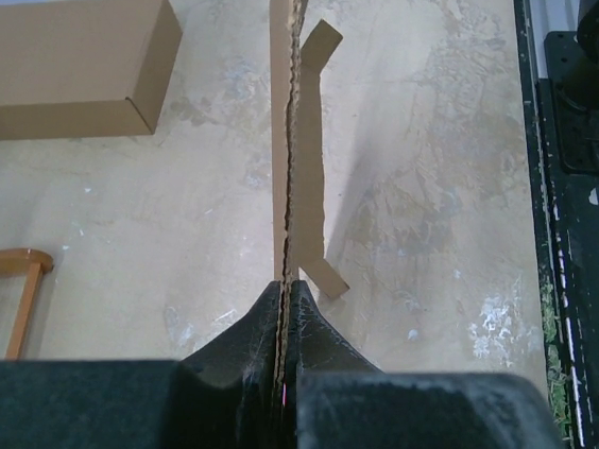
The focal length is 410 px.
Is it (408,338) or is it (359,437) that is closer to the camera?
(359,437)

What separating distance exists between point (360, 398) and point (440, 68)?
1.741 feet

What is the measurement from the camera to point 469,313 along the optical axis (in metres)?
0.359

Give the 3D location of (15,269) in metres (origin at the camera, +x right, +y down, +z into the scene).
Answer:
(-0.285, 0.045, 0.419)

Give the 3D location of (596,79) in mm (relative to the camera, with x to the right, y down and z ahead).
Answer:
(288, -141, 388)

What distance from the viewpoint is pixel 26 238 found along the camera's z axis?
17.87 inches

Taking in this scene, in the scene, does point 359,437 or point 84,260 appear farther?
point 84,260

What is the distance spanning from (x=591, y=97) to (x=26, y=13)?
0.682 meters

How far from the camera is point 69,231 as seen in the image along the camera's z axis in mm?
451

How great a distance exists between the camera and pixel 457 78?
1.586ft

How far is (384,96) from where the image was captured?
1.586 ft

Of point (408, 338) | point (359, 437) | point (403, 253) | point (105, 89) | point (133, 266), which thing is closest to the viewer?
point (359, 437)

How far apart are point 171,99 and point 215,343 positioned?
0.491 metres

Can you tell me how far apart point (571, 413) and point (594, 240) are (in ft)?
0.512

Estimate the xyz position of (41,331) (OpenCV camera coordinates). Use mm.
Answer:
(-248, 103, 401)

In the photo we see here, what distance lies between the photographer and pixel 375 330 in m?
0.362

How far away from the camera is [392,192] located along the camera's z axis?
423mm

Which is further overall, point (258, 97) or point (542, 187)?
point (258, 97)

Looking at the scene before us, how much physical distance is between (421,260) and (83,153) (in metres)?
0.409

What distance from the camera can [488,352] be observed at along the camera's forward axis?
342 mm

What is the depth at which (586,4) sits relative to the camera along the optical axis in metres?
0.345

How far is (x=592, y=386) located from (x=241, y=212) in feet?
1.132

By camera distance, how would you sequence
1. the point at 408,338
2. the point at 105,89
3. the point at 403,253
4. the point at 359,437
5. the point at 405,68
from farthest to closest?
the point at 405,68 → the point at 105,89 → the point at 403,253 → the point at 408,338 → the point at 359,437
